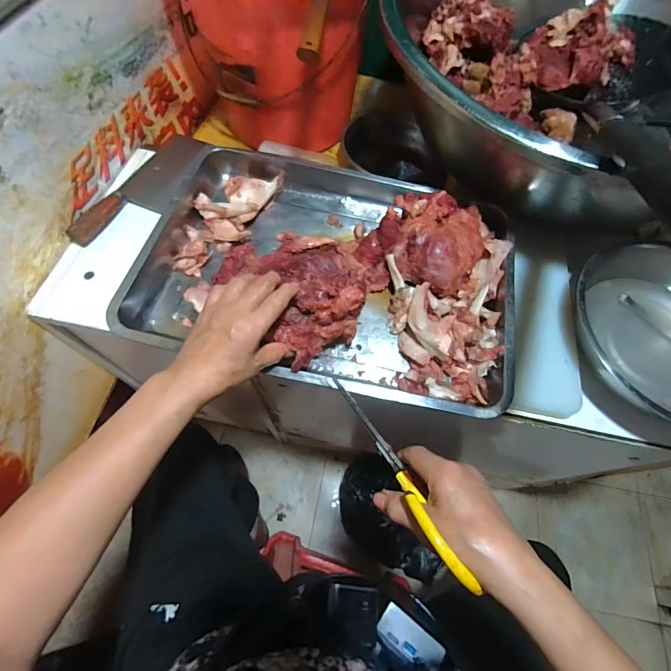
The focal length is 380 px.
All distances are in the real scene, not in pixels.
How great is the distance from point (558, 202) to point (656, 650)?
4.089ft

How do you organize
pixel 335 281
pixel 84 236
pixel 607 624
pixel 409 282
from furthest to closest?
pixel 607 624
pixel 84 236
pixel 409 282
pixel 335 281

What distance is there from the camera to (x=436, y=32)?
671 millimetres

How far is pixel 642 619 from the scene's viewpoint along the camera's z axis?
3.403 ft

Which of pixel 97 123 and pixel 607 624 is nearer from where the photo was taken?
pixel 97 123

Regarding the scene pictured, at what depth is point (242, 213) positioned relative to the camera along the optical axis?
0.576m

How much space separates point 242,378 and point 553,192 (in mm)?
527

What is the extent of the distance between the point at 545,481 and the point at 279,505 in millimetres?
678

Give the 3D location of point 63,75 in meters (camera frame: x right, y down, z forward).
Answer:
(-0.381, -0.367, 0.534)

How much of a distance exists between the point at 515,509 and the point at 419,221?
949mm

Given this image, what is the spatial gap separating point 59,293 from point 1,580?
0.409m

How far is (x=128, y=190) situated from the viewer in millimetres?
642

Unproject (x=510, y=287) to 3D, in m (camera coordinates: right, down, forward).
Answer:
(0.240, -0.067, 0.503)

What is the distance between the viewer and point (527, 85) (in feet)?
2.100

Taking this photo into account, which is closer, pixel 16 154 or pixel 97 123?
pixel 16 154

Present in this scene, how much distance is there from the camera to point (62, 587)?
29.0 centimetres

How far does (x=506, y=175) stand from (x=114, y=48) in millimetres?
661

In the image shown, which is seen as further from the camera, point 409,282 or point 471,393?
point 409,282

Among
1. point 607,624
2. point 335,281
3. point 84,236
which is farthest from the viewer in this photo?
point 607,624

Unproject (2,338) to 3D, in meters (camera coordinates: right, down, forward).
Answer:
(-0.448, 0.002, 0.538)

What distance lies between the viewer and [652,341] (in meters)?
0.539

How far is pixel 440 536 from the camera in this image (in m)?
0.295

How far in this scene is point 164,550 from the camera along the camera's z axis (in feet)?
1.652
